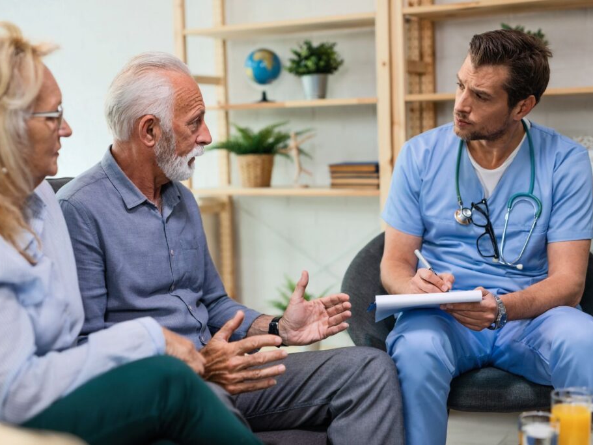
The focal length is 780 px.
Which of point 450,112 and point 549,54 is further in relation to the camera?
point 450,112

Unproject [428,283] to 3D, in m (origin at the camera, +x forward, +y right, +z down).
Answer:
(1.97, 0.34, 0.15)

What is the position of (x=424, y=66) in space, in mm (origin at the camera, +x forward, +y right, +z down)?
(3297, 542, -664)

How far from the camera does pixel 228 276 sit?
12.7 ft

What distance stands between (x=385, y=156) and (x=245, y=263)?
1.11 metres

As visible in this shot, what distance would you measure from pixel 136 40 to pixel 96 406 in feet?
10.2

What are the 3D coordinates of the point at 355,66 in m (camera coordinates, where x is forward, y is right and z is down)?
(3.55, 0.27, -0.71)

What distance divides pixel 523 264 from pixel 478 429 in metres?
0.90

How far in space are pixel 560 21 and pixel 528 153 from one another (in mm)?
1195

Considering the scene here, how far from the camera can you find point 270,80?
3.53 meters

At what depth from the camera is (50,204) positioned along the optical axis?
153cm

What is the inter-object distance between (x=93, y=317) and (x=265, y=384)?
15.6 inches

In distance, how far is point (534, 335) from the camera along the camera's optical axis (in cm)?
195

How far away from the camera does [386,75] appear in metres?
3.13

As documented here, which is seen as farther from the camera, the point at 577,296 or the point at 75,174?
the point at 75,174

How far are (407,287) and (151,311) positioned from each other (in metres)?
0.70

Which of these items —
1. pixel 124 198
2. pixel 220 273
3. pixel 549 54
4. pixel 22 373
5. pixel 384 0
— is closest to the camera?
pixel 22 373

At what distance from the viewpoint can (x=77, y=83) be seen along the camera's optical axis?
420 cm

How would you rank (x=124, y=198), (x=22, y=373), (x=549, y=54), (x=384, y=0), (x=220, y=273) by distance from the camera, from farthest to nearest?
(x=220, y=273)
(x=384, y=0)
(x=549, y=54)
(x=124, y=198)
(x=22, y=373)

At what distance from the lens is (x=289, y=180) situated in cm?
375

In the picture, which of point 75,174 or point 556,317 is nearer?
point 556,317

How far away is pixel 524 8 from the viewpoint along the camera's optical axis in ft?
10.0

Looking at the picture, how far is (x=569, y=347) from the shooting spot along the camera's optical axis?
5.92 ft
